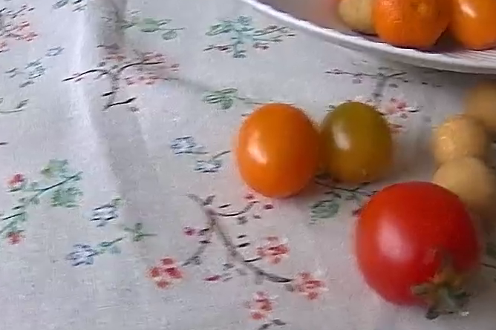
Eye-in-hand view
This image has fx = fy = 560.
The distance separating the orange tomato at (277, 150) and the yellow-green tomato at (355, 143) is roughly 3 centimeters.
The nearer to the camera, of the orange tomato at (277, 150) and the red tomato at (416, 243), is the red tomato.
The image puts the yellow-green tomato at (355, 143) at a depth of 19 centimeters.
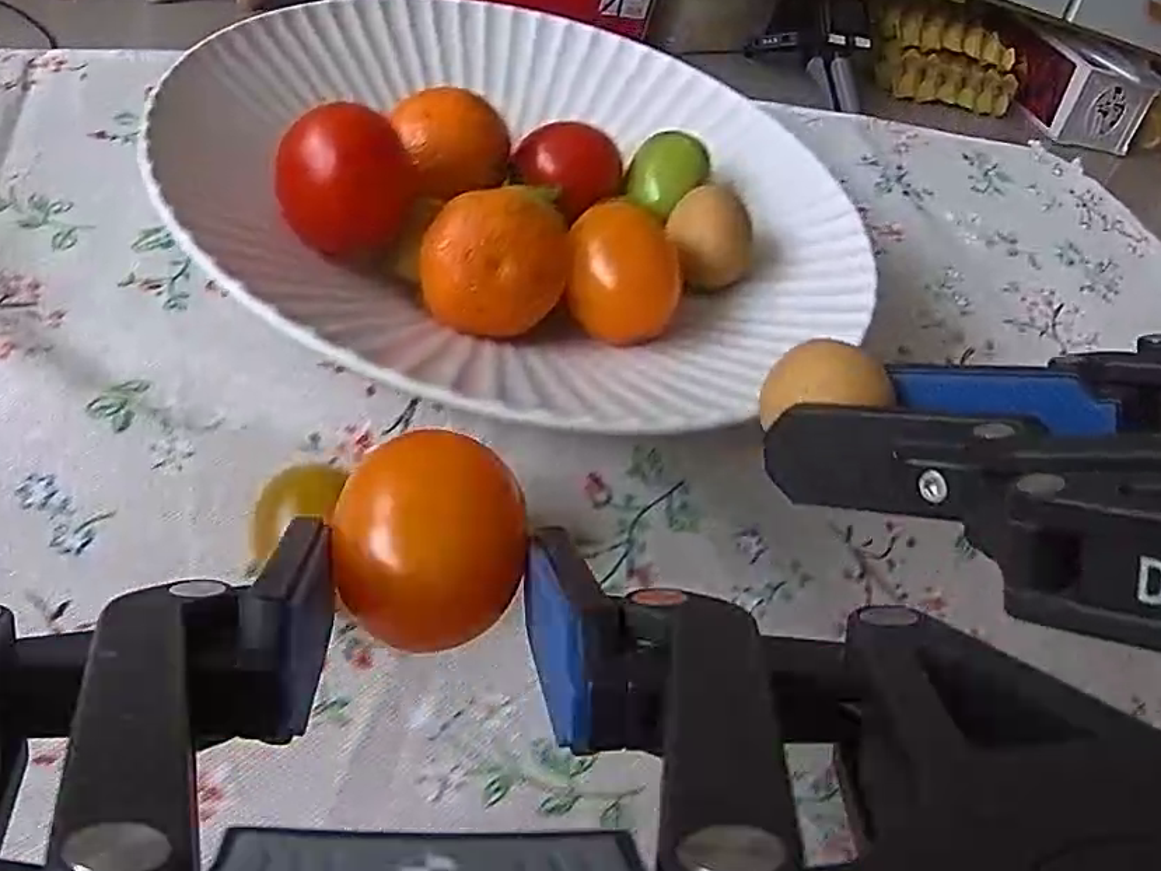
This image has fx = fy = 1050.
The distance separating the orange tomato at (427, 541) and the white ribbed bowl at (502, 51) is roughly 25 centimeters.
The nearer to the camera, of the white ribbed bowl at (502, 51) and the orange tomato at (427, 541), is the orange tomato.
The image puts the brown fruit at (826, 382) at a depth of 18 centimeters.
